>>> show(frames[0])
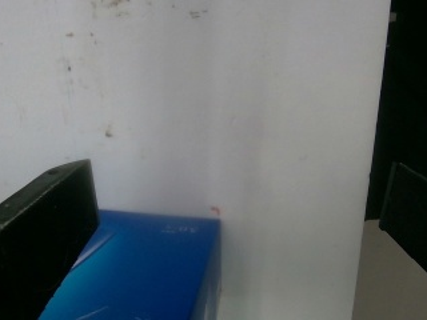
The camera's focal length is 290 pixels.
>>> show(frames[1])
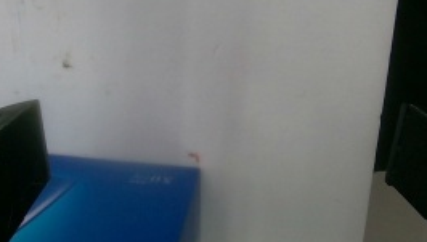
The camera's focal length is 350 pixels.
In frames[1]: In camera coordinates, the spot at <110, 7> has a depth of 10.7 inches.
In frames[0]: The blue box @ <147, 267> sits 8.8 inches from the camera.
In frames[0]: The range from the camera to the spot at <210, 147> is 11.3 inches.
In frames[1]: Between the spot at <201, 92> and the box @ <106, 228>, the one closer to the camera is the box @ <106, 228>.
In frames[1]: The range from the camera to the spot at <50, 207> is 9.3 inches.
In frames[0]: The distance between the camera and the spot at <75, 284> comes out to 8.1 inches.
